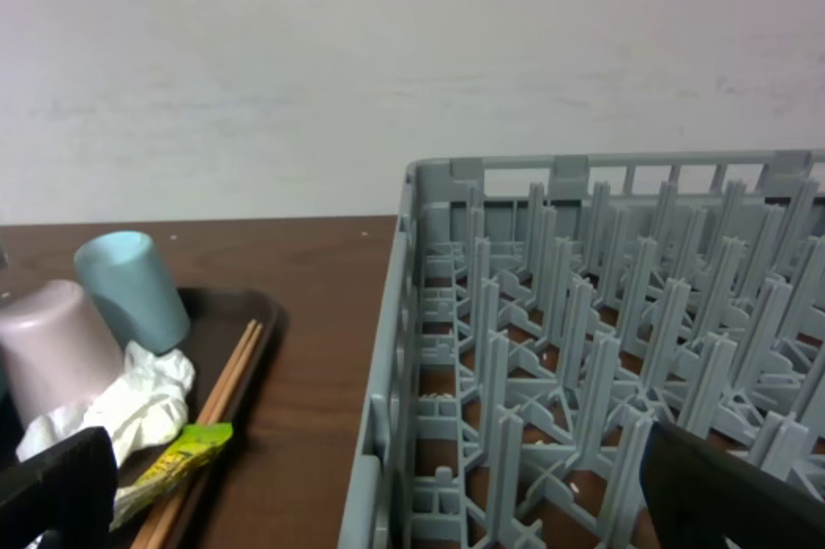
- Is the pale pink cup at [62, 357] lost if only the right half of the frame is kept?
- Yes
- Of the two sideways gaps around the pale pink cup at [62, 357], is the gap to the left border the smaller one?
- Yes
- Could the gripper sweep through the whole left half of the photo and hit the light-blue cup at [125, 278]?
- Yes
